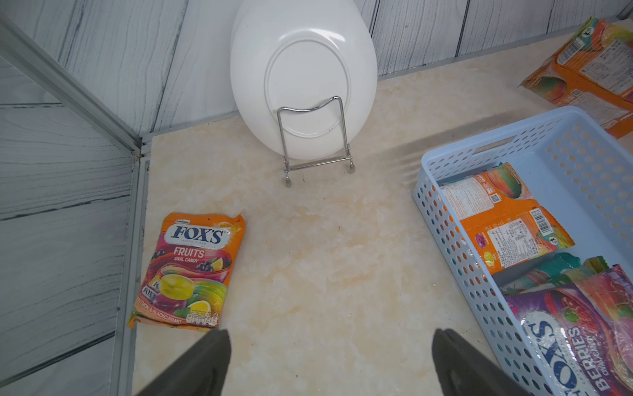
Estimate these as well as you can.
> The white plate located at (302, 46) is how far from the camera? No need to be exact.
From where the picture was taken, the white plate is about 26 cm away.
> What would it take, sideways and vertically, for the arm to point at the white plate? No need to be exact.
The alignment correction needed for the white plate in the gripper's own frame is 3 cm left and 13 cm up.
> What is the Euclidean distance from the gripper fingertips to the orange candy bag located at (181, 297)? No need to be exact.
The orange candy bag located at (181, 297) is located 29 cm from the end effector's fingertips.
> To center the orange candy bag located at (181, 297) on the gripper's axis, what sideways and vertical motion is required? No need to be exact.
The alignment correction needed for the orange candy bag located at (181, 297) in the gripper's own frame is 19 cm left and 15 cm down.
